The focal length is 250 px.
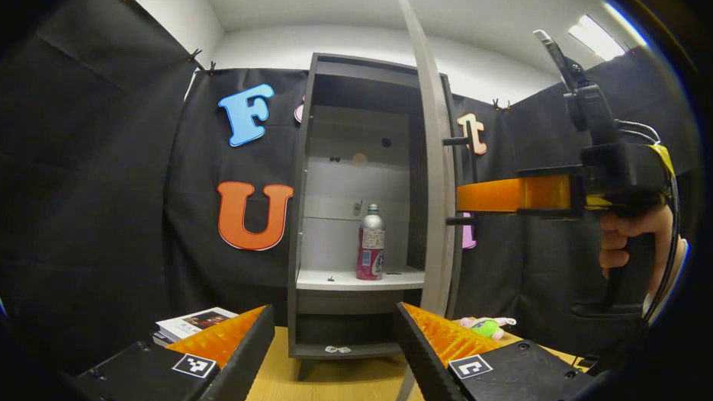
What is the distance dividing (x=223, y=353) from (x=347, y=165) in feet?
2.306

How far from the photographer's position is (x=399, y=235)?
0.760 metres

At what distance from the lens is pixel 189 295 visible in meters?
0.749

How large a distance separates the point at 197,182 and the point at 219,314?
1.895ft

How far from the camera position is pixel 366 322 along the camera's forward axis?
622mm

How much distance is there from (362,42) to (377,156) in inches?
63.11

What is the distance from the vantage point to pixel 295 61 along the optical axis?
153.8 cm

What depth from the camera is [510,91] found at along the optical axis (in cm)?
154.7

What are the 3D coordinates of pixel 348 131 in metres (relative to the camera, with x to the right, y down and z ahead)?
(-0.025, -0.254, 0.761)

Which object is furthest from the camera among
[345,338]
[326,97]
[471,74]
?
[471,74]

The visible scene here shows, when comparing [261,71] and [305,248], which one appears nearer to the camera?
[305,248]

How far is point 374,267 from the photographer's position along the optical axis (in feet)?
1.700

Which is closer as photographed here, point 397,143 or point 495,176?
point 397,143

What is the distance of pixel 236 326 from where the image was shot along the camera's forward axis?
10.8 centimetres

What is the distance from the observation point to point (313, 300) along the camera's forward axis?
26.08 inches

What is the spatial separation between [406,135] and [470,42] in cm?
167.4

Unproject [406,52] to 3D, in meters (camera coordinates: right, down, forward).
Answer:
(0.432, -1.383, 1.640)

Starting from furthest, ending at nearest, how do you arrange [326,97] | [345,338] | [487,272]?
[487,272]
[326,97]
[345,338]

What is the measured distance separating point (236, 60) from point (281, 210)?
160.6 cm

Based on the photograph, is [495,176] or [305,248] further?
[495,176]

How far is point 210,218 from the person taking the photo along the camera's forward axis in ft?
2.652

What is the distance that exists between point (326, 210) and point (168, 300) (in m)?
0.786

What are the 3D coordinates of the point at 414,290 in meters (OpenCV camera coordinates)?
(0.171, 0.294, 0.652)
